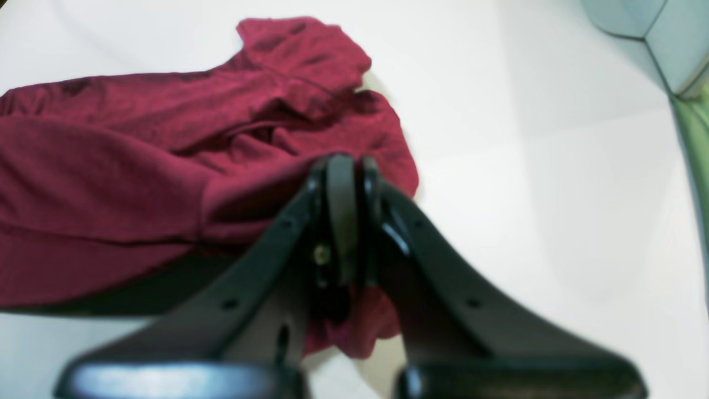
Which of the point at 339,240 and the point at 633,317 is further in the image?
the point at 633,317

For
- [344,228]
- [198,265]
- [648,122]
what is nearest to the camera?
[344,228]

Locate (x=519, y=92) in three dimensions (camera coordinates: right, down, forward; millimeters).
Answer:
(177, -116, 326)

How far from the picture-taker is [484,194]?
0.872 ft

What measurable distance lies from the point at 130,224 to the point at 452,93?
31.4 centimetres

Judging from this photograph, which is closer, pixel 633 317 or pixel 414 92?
pixel 633 317

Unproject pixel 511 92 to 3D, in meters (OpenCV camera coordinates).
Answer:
(0.168, -0.116, 0.326)

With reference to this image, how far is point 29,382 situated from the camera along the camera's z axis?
19.3 cm

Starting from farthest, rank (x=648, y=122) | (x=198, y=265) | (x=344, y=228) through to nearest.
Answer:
(x=648, y=122) > (x=198, y=265) > (x=344, y=228)

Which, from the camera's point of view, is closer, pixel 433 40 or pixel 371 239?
pixel 371 239

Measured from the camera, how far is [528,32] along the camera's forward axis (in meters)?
0.376

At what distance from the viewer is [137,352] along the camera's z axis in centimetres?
4.5

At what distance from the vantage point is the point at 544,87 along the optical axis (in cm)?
33.1

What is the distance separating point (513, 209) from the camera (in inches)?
10.19

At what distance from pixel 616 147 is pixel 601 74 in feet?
0.355

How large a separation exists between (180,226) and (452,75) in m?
0.307

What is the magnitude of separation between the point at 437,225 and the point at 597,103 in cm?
23.7

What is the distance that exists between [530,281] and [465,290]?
20.6 centimetres

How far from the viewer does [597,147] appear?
0.957 ft

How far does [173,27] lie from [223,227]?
330mm

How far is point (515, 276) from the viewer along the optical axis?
0.232 metres

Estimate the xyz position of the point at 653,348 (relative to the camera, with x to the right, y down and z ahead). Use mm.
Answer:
(209, 104, 209)

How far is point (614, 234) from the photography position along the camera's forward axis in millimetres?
249
